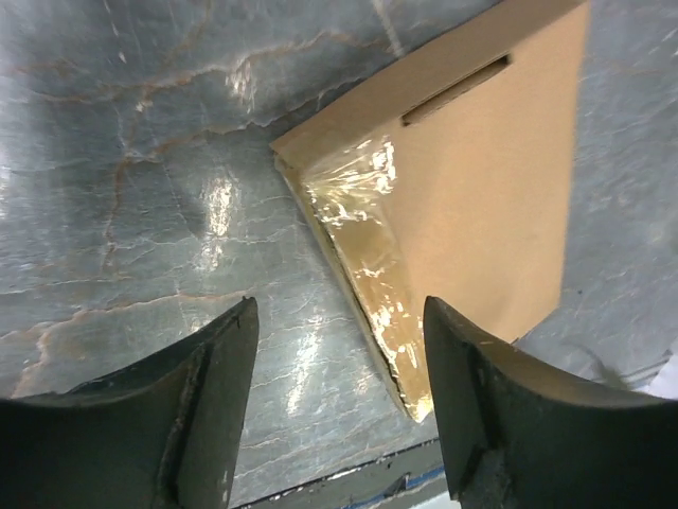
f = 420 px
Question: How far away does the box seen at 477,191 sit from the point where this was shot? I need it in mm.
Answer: Around 177 millimetres.

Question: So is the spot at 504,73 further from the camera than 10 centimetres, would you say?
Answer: Yes.

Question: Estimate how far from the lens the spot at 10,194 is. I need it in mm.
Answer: Somewhere near 126 millimetres.

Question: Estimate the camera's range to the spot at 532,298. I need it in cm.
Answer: Close to 26.1 centimetres.

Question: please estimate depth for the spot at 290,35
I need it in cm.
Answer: Roughly 14.1 centimetres from the viewpoint.

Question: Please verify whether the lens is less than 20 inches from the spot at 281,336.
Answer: Yes.

